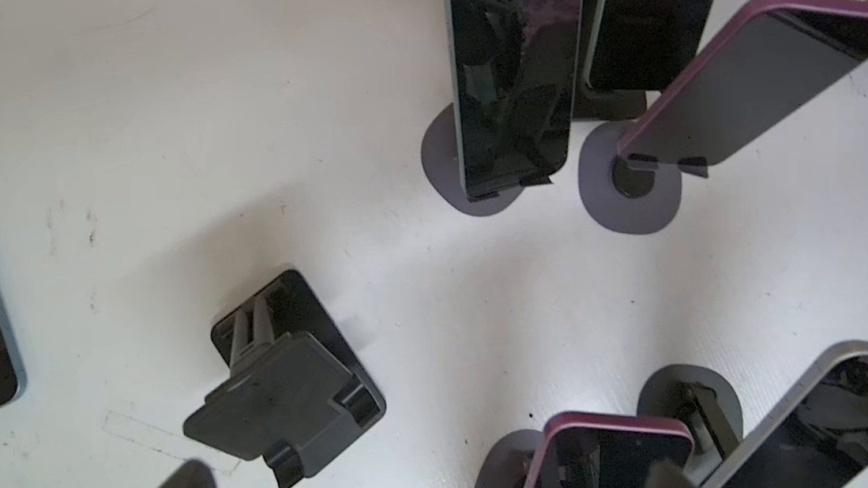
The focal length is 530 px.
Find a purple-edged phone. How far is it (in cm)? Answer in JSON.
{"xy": [794, 39], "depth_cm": 23.5}
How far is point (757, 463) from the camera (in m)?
0.29
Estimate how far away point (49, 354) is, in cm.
34.5
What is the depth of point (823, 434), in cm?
27.5
